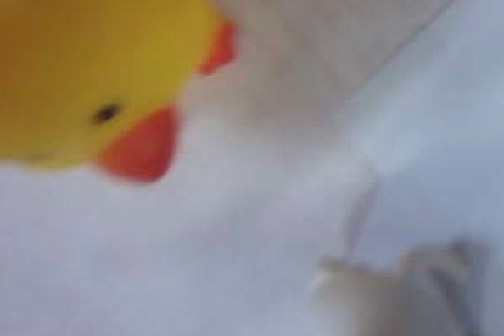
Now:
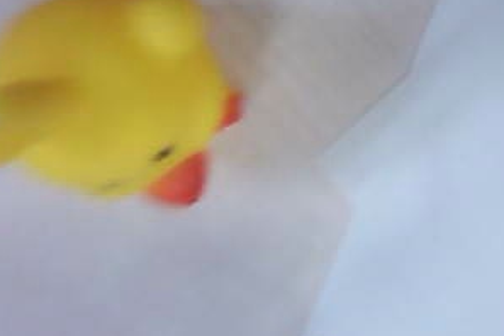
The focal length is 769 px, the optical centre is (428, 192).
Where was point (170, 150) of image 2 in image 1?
[118, 106]
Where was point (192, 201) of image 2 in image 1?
[160, 172]
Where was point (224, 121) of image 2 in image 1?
[211, 62]
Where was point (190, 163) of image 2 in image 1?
[154, 123]
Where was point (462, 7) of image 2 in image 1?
out of view
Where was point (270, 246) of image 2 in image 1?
[278, 221]
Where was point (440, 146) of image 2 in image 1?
[497, 98]
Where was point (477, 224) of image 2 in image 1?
out of view
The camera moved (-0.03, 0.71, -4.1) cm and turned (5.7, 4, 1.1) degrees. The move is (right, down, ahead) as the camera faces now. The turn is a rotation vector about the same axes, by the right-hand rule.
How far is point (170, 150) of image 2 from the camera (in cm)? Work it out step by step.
In image 1: (118, 106)
Lens distortion: small
Corrected for the turn = (118, 106) rotated by (-5.7, -4, -1.1) degrees = (55, 188)
Disparity in x = 55 - 170 = -115 px
Pixels from centre = 55 - 428 = -373 px
Depth = (focal length · move right - pixels from centre · move ahead) / disparity = (769 · (-0.03) - (-373) · (-4.1)) / (-115) = (-23.07 - 1529.3) / (-115) = -1552.37 / (-115) = 13.5 cm
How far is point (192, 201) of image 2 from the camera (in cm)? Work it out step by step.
In image 1: (160, 172)
Lens distortion: small
Corrected for the turn = (160, 172) rotated by (-5.7, -4, -1.1) degrees = (98, 255)
Disparity in x = 98 - 192 = -94 px
Pixels from centre = 98 - 428 = -330 px
Depth = (focal length · move right - pixels from centre · move ahead) / disparity = (769 · (-0.03) - (-330) · (-4.1)) / (-94) = (-23.07 - 1353) / (-94) = -1376.07 / (-94) = 14.6 cm
